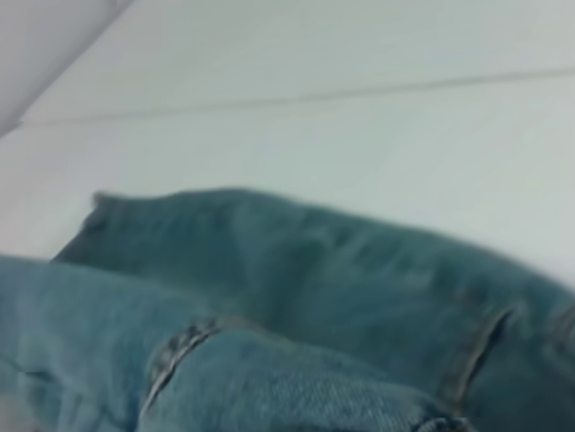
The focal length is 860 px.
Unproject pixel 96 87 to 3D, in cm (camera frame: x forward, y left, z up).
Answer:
(90.0, 20.0, 13.4)

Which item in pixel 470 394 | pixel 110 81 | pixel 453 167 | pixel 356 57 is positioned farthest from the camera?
pixel 110 81

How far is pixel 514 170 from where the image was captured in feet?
1.318

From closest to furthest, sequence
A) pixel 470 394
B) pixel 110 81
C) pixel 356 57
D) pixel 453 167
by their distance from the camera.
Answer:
1. pixel 470 394
2. pixel 453 167
3. pixel 356 57
4. pixel 110 81

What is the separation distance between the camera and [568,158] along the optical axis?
0.386 metres

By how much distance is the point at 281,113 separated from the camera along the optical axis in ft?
1.939

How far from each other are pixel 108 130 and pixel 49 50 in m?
0.240

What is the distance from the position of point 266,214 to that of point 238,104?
0.591 feet

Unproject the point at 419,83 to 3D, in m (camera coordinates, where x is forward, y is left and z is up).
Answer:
(0.512, -0.079, 0.080)

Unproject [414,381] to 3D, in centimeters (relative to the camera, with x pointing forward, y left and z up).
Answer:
(33.2, -4.9, -6.3)

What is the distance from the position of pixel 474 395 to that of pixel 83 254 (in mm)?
351

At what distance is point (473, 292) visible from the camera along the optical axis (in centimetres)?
34.8

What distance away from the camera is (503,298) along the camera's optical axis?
337mm

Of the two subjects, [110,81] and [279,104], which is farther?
[110,81]

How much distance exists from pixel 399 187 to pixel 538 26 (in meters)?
0.130

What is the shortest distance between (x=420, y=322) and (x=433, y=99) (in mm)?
178

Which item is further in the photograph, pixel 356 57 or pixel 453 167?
pixel 356 57

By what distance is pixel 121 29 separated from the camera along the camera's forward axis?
99.9cm

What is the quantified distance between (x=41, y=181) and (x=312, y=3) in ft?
0.947

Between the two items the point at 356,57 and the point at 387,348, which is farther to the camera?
the point at 356,57

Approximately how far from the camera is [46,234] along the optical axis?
68.1 centimetres

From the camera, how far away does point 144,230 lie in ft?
1.859

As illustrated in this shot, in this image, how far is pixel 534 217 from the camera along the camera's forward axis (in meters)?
0.371
